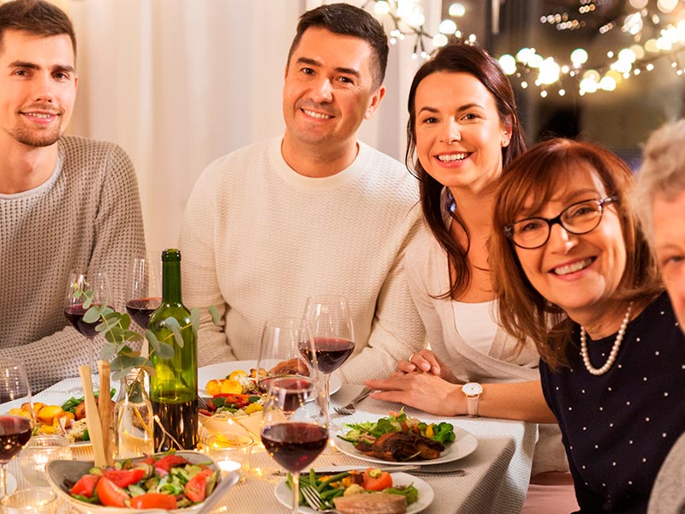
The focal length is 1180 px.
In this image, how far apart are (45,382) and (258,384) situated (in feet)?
2.49

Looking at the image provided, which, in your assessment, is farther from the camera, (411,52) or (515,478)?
(411,52)

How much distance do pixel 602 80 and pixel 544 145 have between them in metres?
1.63

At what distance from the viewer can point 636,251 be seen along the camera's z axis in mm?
1740

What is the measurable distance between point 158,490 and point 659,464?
2.35 ft

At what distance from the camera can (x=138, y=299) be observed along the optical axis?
76.9 inches

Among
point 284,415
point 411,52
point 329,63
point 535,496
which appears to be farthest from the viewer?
point 411,52

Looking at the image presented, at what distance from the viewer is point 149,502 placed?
4.47ft

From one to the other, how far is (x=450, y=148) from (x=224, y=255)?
62 cm

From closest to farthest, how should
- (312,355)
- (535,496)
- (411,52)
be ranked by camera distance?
(312,355) → (535,496) → (411,52)

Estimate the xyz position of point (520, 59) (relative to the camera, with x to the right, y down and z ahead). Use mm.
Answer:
(479, -541, 3348)

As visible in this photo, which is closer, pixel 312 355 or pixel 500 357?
pixel 312 355

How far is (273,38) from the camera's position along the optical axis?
336 centimetres

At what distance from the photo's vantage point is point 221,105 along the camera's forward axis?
348cm

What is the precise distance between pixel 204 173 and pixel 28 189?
425 mm

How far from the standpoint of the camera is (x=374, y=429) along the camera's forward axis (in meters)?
1.82

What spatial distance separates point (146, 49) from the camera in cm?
342

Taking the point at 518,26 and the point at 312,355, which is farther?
the point at 518,26

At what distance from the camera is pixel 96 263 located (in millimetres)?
2666

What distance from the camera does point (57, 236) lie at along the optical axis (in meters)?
2.63

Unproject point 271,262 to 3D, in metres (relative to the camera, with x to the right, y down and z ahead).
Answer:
(-0.16, 0.01, 2.66)

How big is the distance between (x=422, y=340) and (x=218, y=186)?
63 centimetres

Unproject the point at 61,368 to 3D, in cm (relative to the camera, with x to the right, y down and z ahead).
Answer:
(-58, 23, 240)
